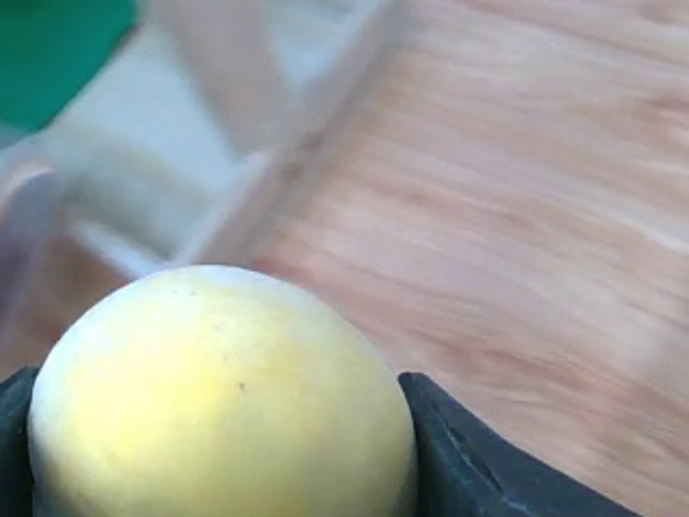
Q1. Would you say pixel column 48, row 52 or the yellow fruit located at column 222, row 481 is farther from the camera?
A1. Pixel column 48, row 52

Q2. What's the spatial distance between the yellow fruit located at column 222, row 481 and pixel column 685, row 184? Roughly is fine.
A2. Around 45 centimetres

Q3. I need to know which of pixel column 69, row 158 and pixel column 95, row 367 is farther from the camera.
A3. Pixel column 69, row 158

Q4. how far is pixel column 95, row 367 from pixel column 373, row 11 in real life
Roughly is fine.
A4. Around 44 centimetres

